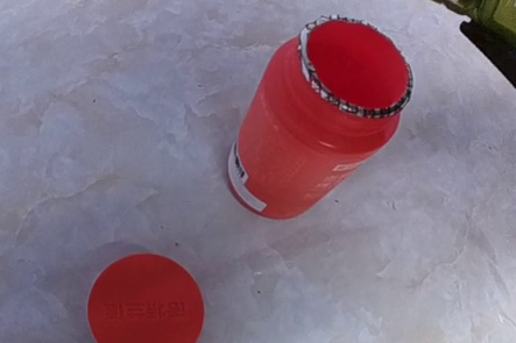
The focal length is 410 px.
Along the horizontal axis of the image, is the red bottle left or right of the red cap located at (x=146, y=304)?
A: right
B: left
A
Is the red bottle small enough across to fit between gripper fingers set to 2.5 in?
A: No
B: Yes
B
If the red bottle were slid to the red cap located at (x=146, y=304), which way would it move in the image, down or up?
A: up
B: down
B
